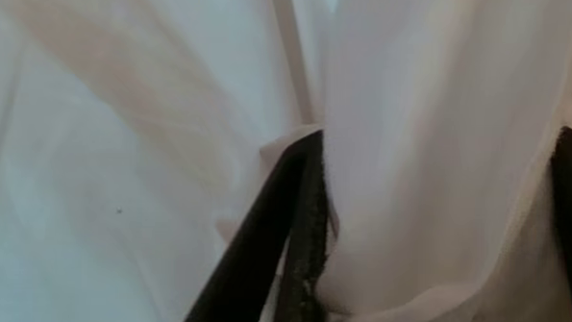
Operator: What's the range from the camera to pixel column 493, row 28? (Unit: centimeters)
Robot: 12.3
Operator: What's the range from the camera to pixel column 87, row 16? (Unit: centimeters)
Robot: 17.0
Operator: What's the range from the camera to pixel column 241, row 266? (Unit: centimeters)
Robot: 10.5
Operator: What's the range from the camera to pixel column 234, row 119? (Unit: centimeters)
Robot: 16.7
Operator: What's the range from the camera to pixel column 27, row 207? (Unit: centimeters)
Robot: 15.7
